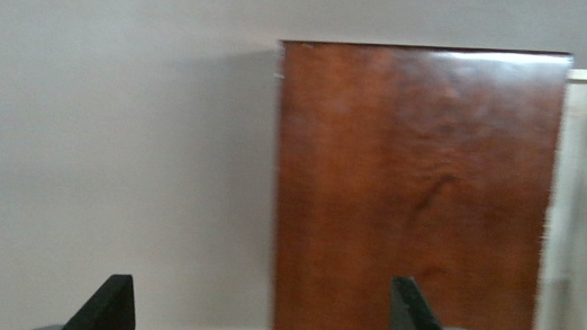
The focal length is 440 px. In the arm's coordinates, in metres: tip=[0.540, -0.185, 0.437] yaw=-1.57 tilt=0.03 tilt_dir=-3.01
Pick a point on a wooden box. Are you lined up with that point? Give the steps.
Wooden box: pixel (413, 208)
Going straight down, the gripper lands at: (277, 173)
Gap right in the image ≈ 0.124 m
Gap up in the image ≈ -0.036 m
Image right, in the arm's axes = (cos(yaw), sin(yaw)) = (cos(-1.57), sin(-1.57)) = (0.001, -1.000)
Image up, in the arm's axes = (-sin(yaw), cos(yaw)) = (1.000, 0.001)
Move = gap right × image right + gap up × image up = 0.124 × (0.001, -1.000) + (-0.036) × (1.000, 0.001) = (-0.036, -0.124) m
New position = tip + move = (0.540, -0.185) + (-0.036, -0.124) = (0.504, -0.309) m
Length of the move = √((-0.036)² + (-0.124)²) = 0.129 m
Lined up (within 0.02 m)? 0.129 ≥ 0.02, so no
